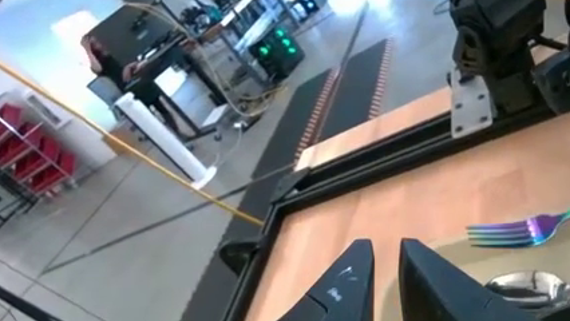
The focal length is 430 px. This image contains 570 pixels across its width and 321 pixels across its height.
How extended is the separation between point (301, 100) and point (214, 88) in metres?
1.574

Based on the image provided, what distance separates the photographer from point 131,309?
2989mm

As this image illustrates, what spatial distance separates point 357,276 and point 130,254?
13.281ft

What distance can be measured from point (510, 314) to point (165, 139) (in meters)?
4.178

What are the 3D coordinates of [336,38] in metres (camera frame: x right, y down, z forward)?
(0.622, -1.435, 5.166)

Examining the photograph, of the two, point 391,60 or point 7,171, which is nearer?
point 391,60

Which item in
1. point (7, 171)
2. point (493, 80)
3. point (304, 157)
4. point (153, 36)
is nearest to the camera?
point (493, 80)

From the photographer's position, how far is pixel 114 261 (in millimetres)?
3946

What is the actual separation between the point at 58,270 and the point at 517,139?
504.3 centimetres

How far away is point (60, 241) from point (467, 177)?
5.821 metres

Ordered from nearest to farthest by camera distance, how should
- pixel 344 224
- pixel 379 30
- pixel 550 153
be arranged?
pixel 550 153 < pixel 344 224 < pixel 379 30

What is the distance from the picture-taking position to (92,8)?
17.851 feet

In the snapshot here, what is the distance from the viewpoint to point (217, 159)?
14.480 feet

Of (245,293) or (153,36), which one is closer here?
(245,293)

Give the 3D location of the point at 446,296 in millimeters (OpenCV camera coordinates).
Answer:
(27, 23, 69)

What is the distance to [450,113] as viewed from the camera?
1.859 ft

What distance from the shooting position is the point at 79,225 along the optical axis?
5.511 m

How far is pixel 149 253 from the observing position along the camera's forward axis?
11.744 feet

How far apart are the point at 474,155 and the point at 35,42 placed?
624.1cm

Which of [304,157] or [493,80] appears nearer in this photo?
[493,80]

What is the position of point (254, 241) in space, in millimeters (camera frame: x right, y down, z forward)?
(-41, 116, 621)

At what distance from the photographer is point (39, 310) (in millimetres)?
3016

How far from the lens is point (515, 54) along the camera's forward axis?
449 millimetres
